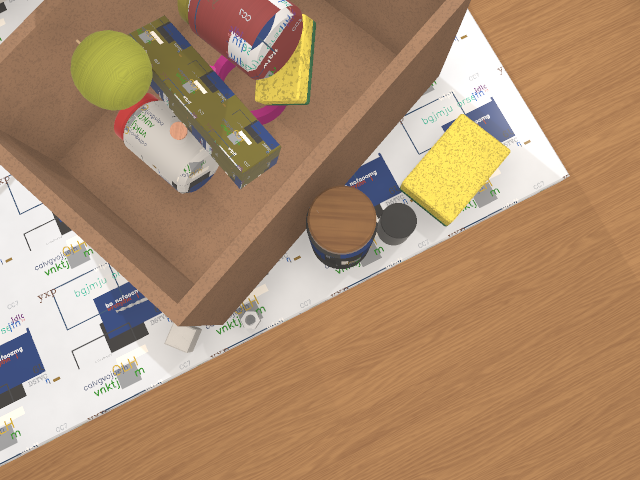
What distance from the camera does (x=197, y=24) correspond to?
50.4cm

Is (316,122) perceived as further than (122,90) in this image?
Yes

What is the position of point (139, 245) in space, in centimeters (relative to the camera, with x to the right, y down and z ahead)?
(-19.2, 0.6, 53.7)

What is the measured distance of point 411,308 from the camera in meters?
1.332

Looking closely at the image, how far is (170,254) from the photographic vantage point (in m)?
0.599

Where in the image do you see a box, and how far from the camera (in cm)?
[206, 104], 50.5 cm

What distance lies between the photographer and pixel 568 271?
133.4 cm

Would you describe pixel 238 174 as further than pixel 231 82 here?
No

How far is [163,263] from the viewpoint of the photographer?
1.814 feet

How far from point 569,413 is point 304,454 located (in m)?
0.678

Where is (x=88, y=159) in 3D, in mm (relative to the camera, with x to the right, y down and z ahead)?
(-284, -99, 620)

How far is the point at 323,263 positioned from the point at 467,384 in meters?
0.874

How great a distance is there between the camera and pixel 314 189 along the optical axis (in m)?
0.487

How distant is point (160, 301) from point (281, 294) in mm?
190

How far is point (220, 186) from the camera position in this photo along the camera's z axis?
24.01 inches

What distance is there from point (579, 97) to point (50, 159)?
135.4 cm

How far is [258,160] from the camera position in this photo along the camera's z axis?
19.65 inches

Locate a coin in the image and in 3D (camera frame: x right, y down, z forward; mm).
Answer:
[178,131], at (-153, -117, 546)
